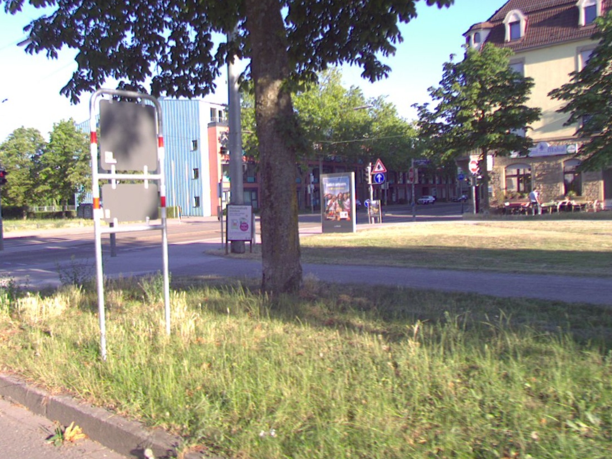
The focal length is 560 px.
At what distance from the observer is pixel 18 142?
186ft

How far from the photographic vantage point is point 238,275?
10148 millimetres

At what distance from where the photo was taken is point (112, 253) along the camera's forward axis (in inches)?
730

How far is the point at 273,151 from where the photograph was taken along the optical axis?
6.55 m

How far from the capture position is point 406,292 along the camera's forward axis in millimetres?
7628

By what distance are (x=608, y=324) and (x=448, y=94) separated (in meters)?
26.9

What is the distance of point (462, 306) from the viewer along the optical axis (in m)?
6.79

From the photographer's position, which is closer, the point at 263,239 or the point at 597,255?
the point at 263,239

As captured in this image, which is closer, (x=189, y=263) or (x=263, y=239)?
(x=263, y=239)

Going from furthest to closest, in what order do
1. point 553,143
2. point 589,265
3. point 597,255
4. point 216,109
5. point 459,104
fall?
point 216,109, point 553,143, point 459,104, point 597,255, point 589,265

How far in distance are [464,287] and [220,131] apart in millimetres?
57987

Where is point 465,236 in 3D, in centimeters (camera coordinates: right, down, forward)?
(494, 21, 1838)

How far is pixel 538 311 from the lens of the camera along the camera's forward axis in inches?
255

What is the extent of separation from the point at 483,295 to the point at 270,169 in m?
3.19

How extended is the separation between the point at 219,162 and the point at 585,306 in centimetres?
5907

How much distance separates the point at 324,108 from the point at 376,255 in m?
49.5

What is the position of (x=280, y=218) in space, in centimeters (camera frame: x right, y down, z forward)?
(-32, -13, 660)

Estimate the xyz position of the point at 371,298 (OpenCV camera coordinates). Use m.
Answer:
(0.82, 0.86, 7.35)

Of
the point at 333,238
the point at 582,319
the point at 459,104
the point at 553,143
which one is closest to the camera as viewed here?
the point at 582,319

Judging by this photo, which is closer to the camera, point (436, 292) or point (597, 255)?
point (436, 292)

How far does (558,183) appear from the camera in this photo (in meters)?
40.8

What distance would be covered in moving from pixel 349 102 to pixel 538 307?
6355 centimetres

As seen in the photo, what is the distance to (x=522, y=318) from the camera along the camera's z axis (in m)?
6.22
